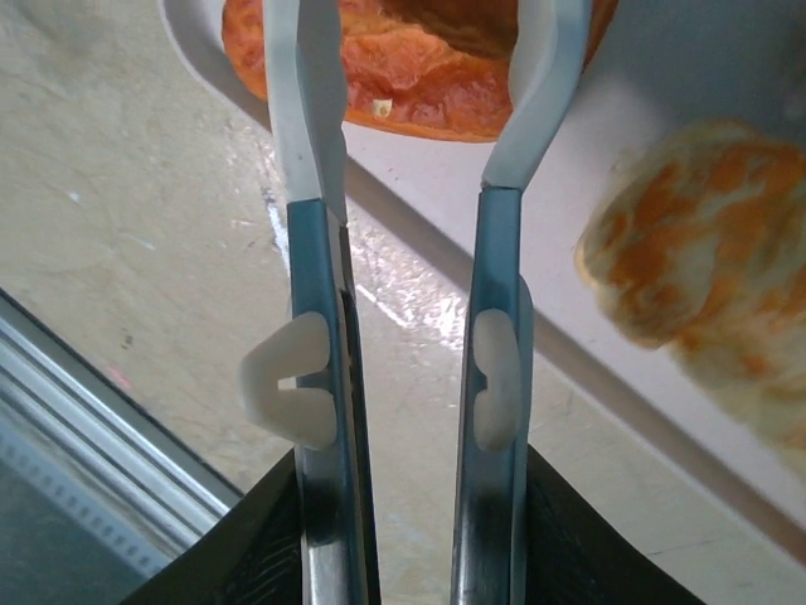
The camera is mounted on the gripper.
<question>A curtain drawn across the picture starting from the left side would cover which first, the pale roll located at (x=705, y=265) or the orange croissant located at (x=403, y=69)?</question>
<answer>The orange croissant.</answer>
<question>From the camera's view, is it untrue that the pale roll located at (x=705, y=265) is not to the left of the orange croissant located at (x=403, y=69)?</question>
<answer>No.</answer>
<question>Turn the image a quarter turn anticlockwise: which of the orange croissant located at (x=403, y=69) or the pale roll located at (x=705, y=265) is then nearer the right-hand edge?</question>
<answer>The pale roll.</answer>
